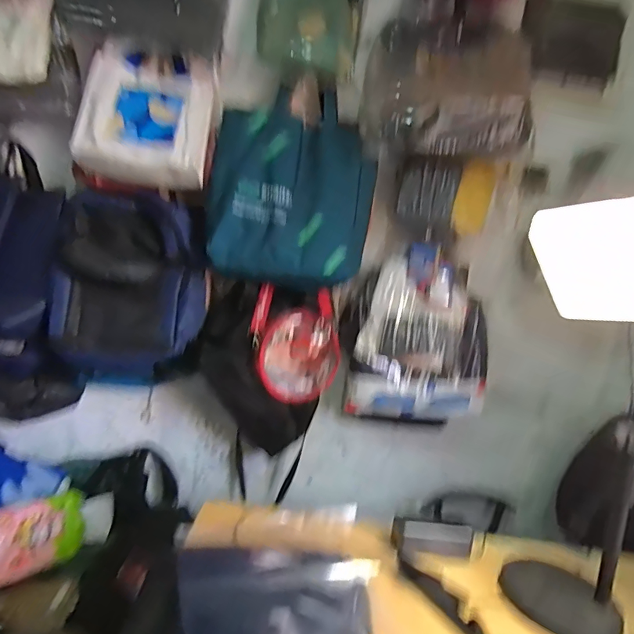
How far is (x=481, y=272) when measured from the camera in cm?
125.0

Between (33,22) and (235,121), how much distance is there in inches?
20.93

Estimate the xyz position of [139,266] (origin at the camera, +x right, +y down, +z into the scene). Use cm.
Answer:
(-43.8, -12.5, 109.1)

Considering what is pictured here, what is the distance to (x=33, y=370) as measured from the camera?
1.175 metres

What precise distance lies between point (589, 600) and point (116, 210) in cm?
116.6

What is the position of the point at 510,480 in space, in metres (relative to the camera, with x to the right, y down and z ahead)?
(0.602, 0.510, 1.379)

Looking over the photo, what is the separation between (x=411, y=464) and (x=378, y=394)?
340 mm

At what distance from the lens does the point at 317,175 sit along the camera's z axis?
1.090m

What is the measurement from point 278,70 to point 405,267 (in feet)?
1.956

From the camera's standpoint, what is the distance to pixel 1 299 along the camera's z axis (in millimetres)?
1135

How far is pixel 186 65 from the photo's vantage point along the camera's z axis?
1.113m

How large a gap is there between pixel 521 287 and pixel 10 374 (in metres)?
1.412

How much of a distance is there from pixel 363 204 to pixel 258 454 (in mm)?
778

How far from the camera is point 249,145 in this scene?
1098 mm

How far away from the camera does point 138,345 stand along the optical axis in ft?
3.597

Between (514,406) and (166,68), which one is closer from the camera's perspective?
(166,68)

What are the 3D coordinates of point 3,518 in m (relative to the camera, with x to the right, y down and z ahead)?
(-0.732, 0.471, 1.031)

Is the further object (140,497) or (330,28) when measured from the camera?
(140,497)

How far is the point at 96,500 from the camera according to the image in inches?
47.66

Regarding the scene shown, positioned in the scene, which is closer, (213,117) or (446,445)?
(213,117)

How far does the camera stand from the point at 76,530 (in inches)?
45.35
